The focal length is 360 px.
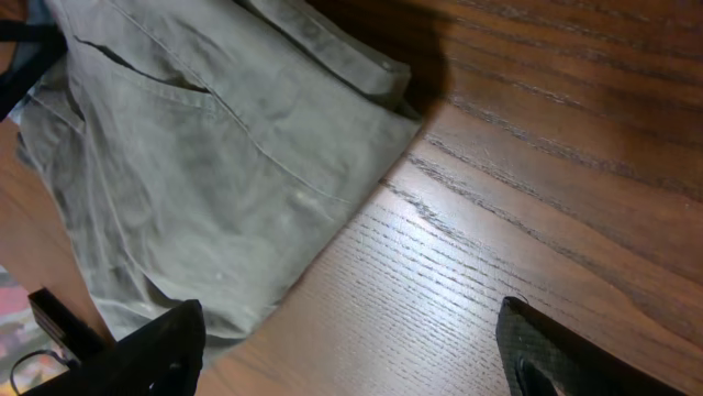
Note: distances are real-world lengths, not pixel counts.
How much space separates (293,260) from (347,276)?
3.2 centimetres

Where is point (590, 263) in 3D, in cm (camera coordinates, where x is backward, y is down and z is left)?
(-13.5, 2.6, -9.2)

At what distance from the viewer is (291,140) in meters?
0.171

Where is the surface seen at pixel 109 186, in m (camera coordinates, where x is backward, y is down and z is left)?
(-0.290, -0.008, 0.196)

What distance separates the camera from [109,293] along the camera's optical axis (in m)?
0.340

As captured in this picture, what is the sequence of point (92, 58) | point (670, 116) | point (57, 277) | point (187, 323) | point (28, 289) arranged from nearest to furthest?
1. point (187, 323)
2. point (670, 116)
3. point (92, 58)
4. point (57, 277)
5. point (28, 289)

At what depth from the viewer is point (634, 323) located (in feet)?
0.440

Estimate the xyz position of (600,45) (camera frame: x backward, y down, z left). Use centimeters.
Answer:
(-11.2, -4.8, -8.0)

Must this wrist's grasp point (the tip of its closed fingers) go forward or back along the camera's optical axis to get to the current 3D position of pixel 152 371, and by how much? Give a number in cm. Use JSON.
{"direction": "back", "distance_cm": 2.3}

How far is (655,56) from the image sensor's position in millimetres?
107

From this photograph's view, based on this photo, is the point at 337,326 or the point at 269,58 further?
the point at 337,326

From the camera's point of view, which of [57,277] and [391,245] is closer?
[391,245]

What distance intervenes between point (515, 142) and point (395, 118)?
46mm

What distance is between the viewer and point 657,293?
5.00 inches

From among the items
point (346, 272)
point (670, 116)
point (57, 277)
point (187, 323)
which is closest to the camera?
point (187, 323)

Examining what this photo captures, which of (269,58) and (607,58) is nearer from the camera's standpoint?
(607,58)

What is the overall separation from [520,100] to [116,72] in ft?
0.809

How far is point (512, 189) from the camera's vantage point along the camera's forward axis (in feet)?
0.461

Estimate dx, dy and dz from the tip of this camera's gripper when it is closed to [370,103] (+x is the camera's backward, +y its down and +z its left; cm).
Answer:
(-4.7, -7.2, -0.9)

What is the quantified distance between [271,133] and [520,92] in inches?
4.39

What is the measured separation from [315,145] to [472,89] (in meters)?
0.071

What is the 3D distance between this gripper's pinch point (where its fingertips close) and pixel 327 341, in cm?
14.8

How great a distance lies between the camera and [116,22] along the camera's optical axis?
224 mm

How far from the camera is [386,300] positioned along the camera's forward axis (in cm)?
19.4

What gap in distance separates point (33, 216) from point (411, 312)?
1.653 ft

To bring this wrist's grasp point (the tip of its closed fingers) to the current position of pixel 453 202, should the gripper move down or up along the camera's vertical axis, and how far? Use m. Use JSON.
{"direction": "up", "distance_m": 0.032}

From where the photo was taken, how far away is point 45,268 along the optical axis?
0.494m
